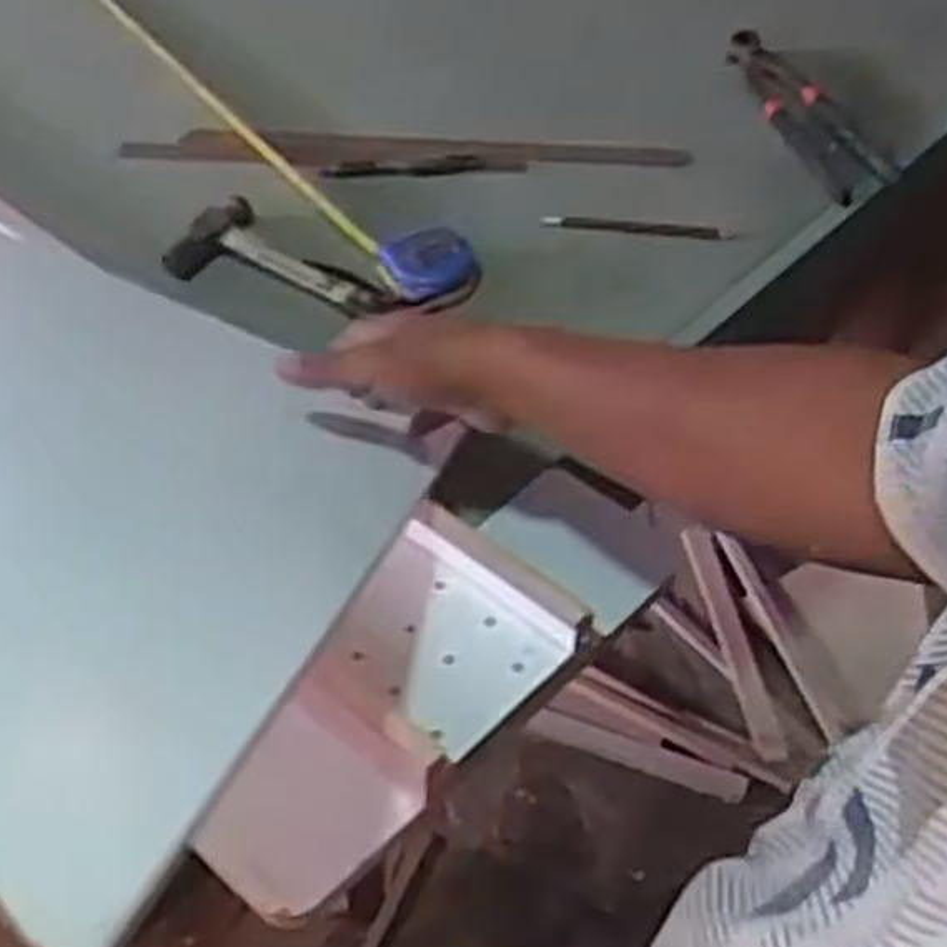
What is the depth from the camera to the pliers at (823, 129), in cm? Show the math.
Edges: (731, 35), (878, 187)
True span across the line of sight ≈ 17.6 cm
Apparent span = √((878 - 731)² + (187 - 35)²) = 211 px
Focal length ≈ 1310 px
Distance from the camera = focal length · true span / apparent span = 1310 · 17.6 / 211 = 109.3 cm
